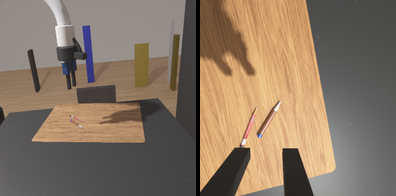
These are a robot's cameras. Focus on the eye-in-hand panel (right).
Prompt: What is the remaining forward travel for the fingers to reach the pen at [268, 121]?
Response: roughly 0.163 metres

